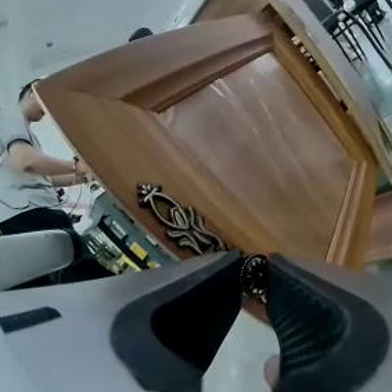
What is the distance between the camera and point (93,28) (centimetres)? 509.1
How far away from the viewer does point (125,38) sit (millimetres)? 5939
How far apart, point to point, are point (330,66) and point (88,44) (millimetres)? 7980
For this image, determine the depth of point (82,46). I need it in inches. 219.0
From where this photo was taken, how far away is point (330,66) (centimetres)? 19.8
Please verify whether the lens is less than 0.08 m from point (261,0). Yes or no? no
